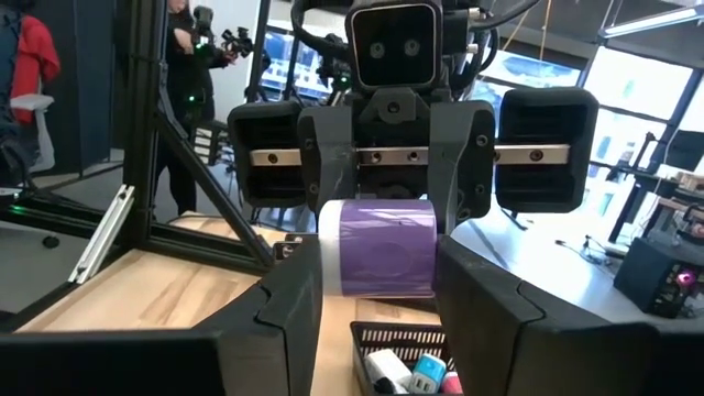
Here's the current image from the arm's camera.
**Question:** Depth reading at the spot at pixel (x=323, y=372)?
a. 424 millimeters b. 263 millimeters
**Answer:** a

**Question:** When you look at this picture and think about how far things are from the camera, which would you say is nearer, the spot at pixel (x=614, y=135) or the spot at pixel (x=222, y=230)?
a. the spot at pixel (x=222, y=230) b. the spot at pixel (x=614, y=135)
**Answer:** a

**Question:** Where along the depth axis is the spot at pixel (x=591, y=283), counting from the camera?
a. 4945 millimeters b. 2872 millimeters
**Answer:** b

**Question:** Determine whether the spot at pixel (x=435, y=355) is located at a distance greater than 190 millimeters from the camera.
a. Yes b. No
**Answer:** a

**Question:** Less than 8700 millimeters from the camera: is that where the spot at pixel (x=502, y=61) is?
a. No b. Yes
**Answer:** b

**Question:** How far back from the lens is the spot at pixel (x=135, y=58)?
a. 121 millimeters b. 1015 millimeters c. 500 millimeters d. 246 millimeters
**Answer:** c

